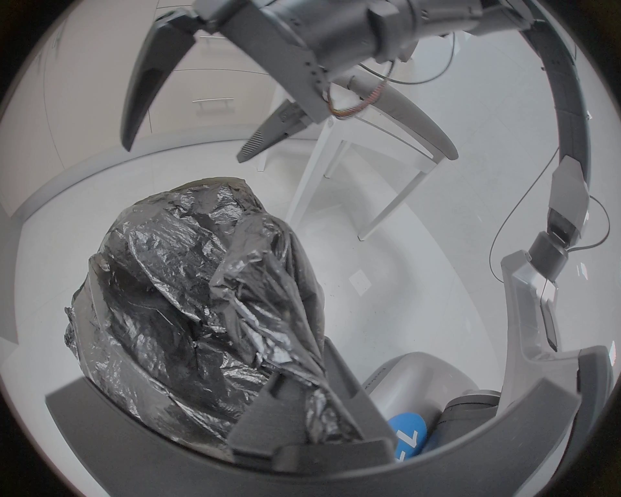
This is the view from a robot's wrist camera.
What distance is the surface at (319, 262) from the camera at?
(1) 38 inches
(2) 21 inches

(2) 21 inches

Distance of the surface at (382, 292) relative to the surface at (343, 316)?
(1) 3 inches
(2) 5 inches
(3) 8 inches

(3) 8 inches

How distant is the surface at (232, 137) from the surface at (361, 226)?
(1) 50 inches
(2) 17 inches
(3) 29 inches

(3) 29 inches

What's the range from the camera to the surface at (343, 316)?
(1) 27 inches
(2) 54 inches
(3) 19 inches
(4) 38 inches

(3) 19 inches

